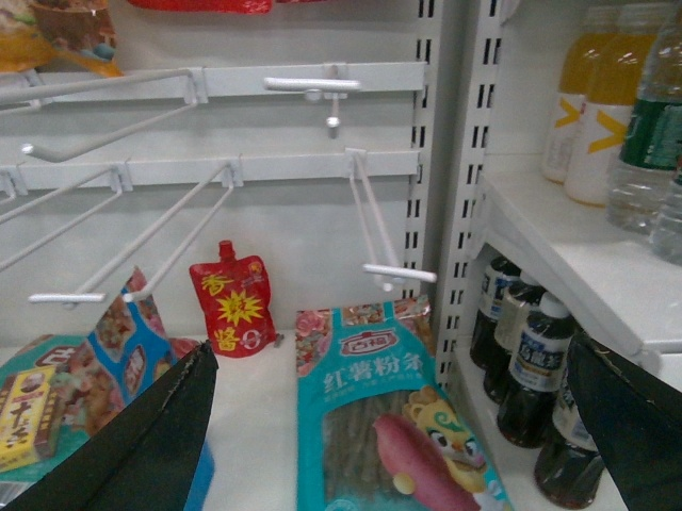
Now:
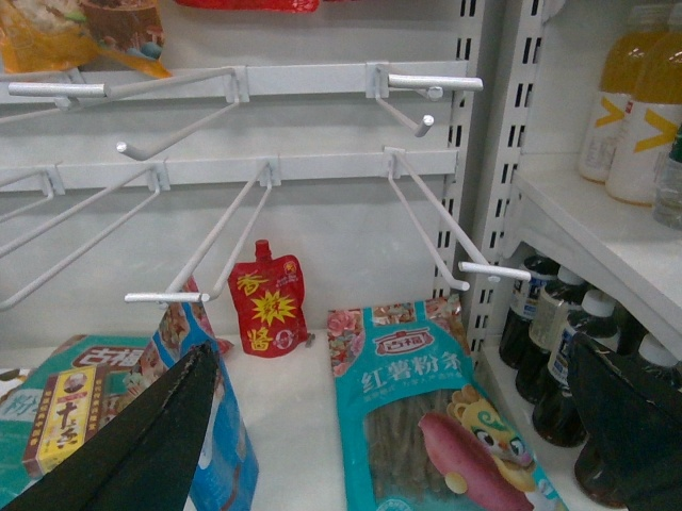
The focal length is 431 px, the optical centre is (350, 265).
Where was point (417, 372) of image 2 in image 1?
[377, 372]
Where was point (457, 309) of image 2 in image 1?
[426, 309]
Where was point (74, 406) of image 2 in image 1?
[28, 405]
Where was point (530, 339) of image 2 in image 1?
[495, 340]
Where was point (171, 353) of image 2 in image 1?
[109, 353]
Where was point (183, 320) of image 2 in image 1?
[128, 320]
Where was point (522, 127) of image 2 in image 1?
[485, 127]
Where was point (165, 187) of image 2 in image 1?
[127, 188]
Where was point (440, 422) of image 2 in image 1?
[395, 422]
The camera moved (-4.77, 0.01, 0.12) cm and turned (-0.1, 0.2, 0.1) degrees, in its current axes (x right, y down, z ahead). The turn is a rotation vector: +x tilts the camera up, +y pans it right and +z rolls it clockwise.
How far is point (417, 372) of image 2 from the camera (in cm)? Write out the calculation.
Same point in image 1: (377, 372)
Lens distortion: small
Without the rotation = (377, 372) rotated by (0.1, -0.2, -0.1) degrees = (376, 371)
Disparity in x = 376 - 417 = -41 px
Pixels from centre = 376 - 350 = 26 px
Depth = (focal length * move right - pixels from centre * move ahead) / disparity = (431 * (-4.77) - 26 * 0.12) / (-41) = (-2055.87 - 3.12) / (-41) = -2058.99 / (-41) = 50.2 cm
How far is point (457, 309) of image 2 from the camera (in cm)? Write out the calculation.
Same point in image 1: (426, 309)
Lens distortion: small
Without the rotation = (426, 309) rotated by (0.1, -0.2, -0.1) degrees = (425, 308)
Disparity in x = 425 - 457 = -32 px
Pixels from centre = 425 - 350 = 75 px
Depth = (focal length * move right - pixels from centre * move ahead) / disparity = (431 * (-4.77) - 75 * 0.12) / (-32) = (-2055.87 - 9) / (-32) = -2064.87 / (-32) = 64.5 cm
